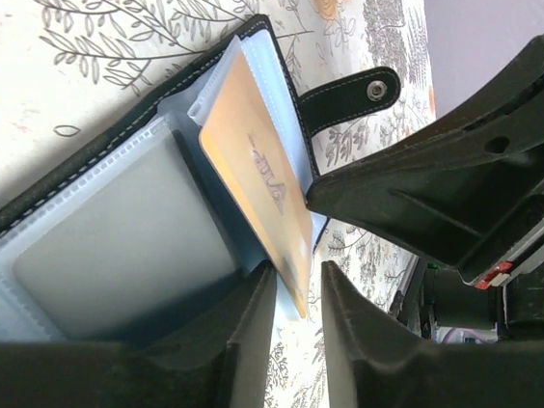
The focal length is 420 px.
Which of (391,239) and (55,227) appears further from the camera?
(391,239)

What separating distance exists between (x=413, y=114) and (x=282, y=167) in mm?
337

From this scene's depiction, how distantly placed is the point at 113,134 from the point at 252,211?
0.049 meters

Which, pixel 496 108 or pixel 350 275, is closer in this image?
pixel 496 108

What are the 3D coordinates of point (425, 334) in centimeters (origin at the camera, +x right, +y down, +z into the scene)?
(15.0, 12.7, 38.9)

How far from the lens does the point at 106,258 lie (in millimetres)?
96

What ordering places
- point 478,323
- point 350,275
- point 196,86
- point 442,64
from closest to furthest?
point 196,86 < point 350,275 < point 478,323 < point 442,64

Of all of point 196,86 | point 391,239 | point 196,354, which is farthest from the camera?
point 391,239

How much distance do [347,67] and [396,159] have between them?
0.118 metres

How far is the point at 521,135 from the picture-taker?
6.00 inches

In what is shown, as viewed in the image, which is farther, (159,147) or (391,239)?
(391,239)

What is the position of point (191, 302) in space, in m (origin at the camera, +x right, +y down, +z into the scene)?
(-0.022, 0.028, 0.117)

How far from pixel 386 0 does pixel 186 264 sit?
0.345m

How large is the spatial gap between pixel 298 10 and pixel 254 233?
0.130 meters

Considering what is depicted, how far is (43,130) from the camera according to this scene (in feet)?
0.312

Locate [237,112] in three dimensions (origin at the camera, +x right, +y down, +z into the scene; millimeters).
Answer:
(-11, -30, 136)

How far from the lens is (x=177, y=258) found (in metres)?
0.114

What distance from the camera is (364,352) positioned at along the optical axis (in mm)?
67

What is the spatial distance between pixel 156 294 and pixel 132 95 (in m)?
0.054

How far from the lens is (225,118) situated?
0.128 meters

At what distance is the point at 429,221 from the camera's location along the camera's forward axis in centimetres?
18.3

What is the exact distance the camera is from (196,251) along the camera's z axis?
0.120 meters

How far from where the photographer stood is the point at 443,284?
1.267 feet
